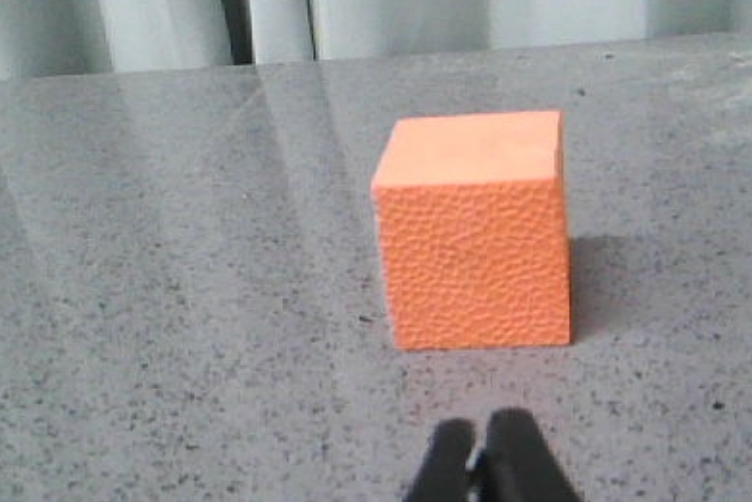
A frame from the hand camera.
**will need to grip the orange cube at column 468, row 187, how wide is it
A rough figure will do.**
The orange cube at column 468, row 187 is roughly 6 cm across.

